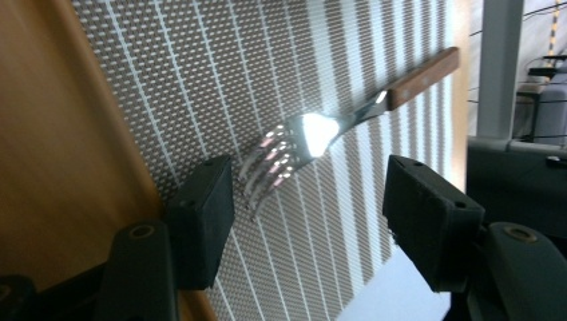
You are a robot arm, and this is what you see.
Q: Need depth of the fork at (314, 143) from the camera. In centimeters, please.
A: The depth is 13.5 centimeters.
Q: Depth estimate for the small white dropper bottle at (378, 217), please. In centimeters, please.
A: This image doesn't seem to have a small white dropper bottle in it.
